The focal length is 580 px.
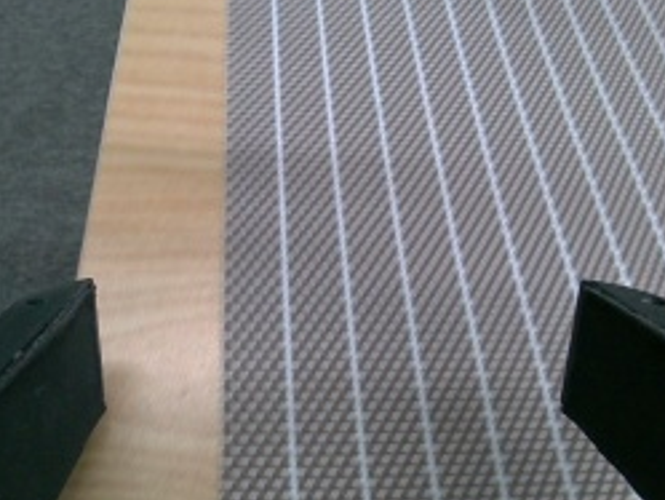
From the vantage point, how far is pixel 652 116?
0.16m

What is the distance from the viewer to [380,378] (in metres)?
0.11

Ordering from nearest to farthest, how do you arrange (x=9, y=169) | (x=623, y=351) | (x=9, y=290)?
(x=623, y=351) < (x=9, y=290) < (x=9, y=169)

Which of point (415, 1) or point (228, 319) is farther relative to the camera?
point (415, 1)

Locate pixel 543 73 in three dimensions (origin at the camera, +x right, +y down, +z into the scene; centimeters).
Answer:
(5.7, -4.8, 16.6)

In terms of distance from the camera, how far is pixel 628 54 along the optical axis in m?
0.18

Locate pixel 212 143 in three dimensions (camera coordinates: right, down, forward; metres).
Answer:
(-0.028, -0.025, 0.134)

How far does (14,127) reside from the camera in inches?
35.44

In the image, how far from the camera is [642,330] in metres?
0.08

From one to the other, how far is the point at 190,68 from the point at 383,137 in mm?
51

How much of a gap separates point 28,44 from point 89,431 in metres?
1.10

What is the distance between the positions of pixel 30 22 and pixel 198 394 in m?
1.14

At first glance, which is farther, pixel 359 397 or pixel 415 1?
pixel 415 1

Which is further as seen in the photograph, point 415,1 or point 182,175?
point 415,1

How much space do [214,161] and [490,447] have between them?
8.3 centimetres

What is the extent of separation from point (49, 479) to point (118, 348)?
0.04 m

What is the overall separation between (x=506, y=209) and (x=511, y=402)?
46mm

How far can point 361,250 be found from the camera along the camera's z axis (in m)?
0.13

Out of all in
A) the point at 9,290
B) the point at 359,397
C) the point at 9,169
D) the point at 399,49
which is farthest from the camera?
the point at 9,169

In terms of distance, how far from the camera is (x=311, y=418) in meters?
0.11

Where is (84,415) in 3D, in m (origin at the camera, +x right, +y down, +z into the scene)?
(-0.038, 0.025, 0.084)

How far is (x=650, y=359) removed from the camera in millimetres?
79

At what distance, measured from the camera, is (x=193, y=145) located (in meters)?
0.13
